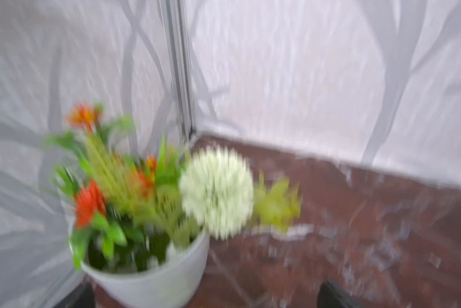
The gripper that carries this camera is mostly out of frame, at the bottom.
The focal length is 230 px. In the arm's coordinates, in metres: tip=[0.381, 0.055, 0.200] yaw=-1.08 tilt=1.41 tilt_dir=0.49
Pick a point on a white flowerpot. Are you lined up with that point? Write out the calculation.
White flowerpot: pixel (154, 290)
Spot straight below the gripper: below the image
Error right in the image ≈ -0.041 m
Error up in the image ≈ 0.049 m
Image right, in the arm's axes = (cos(yaw), sin(yaw)) = (cos(-1.08), sin(-1.08)) = (0.471, -0.882)
Image up, in the arm's axes = (-sin(yaw), cos(yaw)) = (0.882, 0.471)
Move = error right × image right + error up × image up = -0.041 × (0.471, -0.882) + 0.049 × (0.882, 0.471) = (0.024, 0.059) m
Target = tip + move = (0.381, 0.055) + (0.024, 0.059) = (0.405, 0.114) m
Length of the move = √(0.024² + 0.059²) = 0.064 m
Lined up (within 0.02 m)? 0.064 ≥ 0.02, so no
